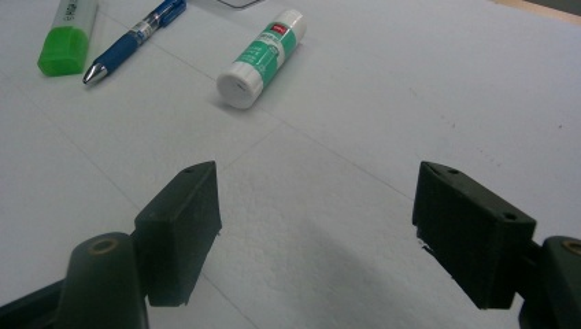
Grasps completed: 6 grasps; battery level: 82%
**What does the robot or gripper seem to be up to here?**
It seems to be getting ready to pick up stationery from the white surface.

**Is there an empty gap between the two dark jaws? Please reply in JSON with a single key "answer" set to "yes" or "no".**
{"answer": "yes"}

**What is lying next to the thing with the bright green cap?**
a blue pen

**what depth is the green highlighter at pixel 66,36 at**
About 20.7 centimeters.

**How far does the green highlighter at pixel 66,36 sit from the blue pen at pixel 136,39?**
approx 4.4 centimeters

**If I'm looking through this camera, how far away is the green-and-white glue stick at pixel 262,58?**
Its depth is about 18.5 centimeters.

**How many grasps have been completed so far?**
So far, 6 grasps have been completed.

